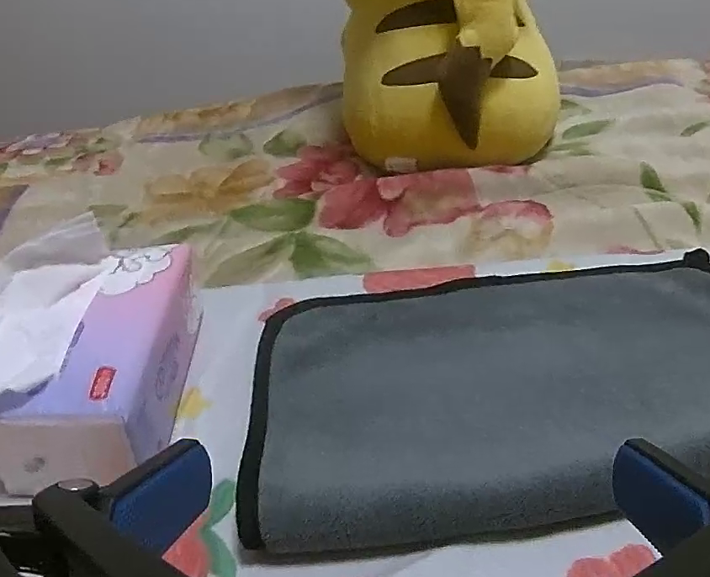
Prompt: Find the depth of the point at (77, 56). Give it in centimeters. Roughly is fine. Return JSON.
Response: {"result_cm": 148}

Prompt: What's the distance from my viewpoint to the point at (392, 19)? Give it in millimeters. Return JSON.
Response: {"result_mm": 581}

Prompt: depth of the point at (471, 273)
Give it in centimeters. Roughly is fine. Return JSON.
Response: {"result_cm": 42}

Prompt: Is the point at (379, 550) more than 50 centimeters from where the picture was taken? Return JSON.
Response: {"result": false}

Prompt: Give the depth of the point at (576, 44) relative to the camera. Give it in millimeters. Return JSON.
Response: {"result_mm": 1539}

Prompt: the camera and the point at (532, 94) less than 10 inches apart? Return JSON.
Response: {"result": false}

